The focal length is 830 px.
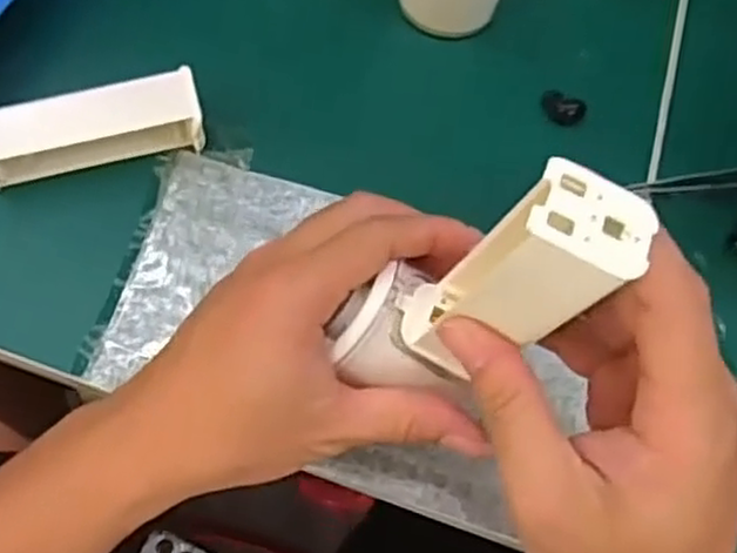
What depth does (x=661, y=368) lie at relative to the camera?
24.7cm

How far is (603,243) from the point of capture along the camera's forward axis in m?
0.224

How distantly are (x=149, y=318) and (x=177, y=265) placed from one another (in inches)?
1.07

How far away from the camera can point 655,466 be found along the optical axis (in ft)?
0.826

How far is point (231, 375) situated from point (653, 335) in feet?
0.456

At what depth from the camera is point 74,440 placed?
30.3cm

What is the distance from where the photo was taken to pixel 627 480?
25.7cm

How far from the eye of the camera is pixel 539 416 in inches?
10.73

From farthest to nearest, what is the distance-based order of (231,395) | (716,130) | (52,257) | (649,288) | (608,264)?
(716,130)
(52,257)
(231,395)
(649,288)
(608,264)

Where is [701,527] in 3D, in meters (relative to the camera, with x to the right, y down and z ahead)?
(0.094, 0.071, 0.258)

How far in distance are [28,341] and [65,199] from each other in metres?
0.070

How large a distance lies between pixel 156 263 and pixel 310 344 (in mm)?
112

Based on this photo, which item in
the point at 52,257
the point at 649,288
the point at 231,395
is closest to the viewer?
the point at 649,288

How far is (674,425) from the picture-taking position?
9.77 inches

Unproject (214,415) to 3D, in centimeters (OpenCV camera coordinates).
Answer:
(-5.5, 4.9, 29.5)

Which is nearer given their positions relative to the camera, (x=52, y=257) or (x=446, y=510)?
(x=446, y=510)

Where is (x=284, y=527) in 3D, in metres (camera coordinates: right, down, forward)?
(-0.067, 0.195, 0.665)

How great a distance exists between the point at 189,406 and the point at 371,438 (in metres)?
0.067

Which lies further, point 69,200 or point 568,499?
point 69,200

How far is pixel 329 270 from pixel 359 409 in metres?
0.051

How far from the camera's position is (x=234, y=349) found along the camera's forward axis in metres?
0.297

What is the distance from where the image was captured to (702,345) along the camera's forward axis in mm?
245

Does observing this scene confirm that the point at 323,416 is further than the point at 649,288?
Yes
